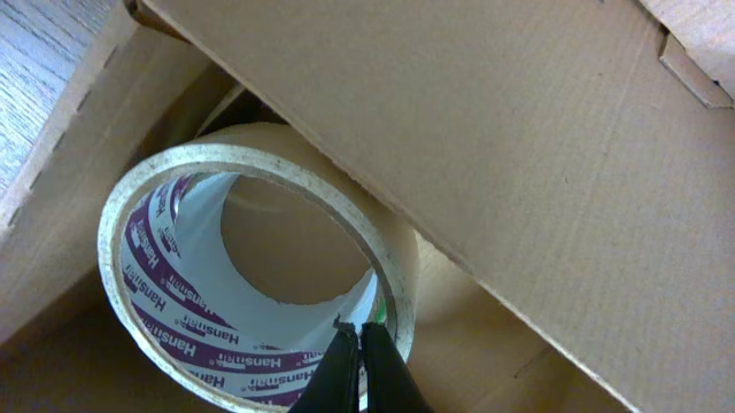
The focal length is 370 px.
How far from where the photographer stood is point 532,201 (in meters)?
0.09

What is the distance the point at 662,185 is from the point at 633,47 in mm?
53

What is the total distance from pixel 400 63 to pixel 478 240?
0.136 feet

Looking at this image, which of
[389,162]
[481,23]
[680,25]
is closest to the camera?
[389,162]

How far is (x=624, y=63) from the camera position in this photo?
121 mm

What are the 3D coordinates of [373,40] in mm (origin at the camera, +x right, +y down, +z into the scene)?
(2, -36, 80)

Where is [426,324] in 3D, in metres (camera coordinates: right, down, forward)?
(0.031, 0.059, 0.186)

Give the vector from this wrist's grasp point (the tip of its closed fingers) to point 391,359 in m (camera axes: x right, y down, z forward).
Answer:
(0.005, -0.005, -0.023)

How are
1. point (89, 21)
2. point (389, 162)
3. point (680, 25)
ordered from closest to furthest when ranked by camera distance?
point (389, 162), point (680, 25), point (89, 21)

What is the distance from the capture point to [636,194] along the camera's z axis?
0.10 meters

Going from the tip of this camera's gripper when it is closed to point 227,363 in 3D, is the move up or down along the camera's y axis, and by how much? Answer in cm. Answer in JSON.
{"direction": "down", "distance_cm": 2.0}

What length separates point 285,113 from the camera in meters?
0.07

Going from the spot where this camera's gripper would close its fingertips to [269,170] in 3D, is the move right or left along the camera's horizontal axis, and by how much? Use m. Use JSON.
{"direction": "left", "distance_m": 0.022}

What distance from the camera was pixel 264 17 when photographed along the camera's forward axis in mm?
71

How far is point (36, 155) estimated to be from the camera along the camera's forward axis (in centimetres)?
7.3

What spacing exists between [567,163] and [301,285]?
128 mm

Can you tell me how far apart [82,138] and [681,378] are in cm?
14.4

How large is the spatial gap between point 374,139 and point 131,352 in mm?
153

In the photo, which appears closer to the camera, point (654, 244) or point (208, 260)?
point (654, 244)

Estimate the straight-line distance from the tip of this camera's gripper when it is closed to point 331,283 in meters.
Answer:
0.09

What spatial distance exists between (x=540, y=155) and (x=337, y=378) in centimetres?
6.9

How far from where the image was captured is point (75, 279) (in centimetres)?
12.7

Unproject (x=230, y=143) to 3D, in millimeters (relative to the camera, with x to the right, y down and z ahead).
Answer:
(-32, -15, 88)

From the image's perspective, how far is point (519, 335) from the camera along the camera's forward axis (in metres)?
0.18

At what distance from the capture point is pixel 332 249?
0.18 meters

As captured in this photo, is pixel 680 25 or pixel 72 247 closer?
pixel 72 247
